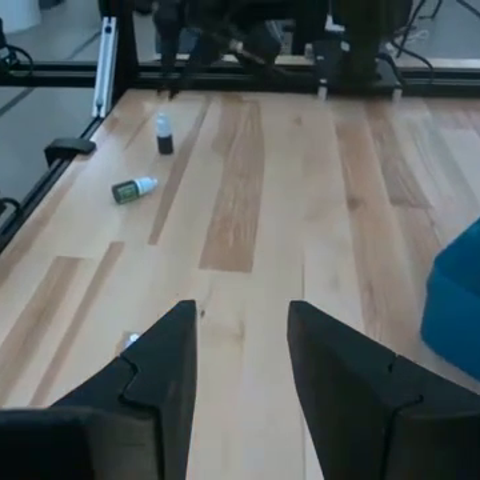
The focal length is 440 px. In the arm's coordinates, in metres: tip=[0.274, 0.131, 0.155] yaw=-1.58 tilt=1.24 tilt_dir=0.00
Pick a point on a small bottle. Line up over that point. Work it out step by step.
Small bottle: pixel (134, 188)
Where the gripper would land: below the image
Offset right in the image ≈ -0.083 m
Offset up in the image ≈ 0.311 m
Image right, in the arm's axes = (cos(yaw), sin(yaw)) = (cos(-1.58), sin(-1.58)) = (-0.009, -1.000)
Image up, in the arm's axes = (-sin(yaw), cos(yaw)) = (1.000, -0.009)
Move = offset right × image right + offset up × image up = -0.083 × (-0.009, -1.000) + 0.311 × (1.000, -0.009) = (0.312, 0.080) m
Goal = tip + move = (0.274, 0.131) + (0.312, 0.080) = (0.586, 0.211) m
Length of the move = √(0.312² + 0.080²) = 0.322 m
Lined up before moving (within 0.02 m)? 0.322 ≥ 0.02, so no
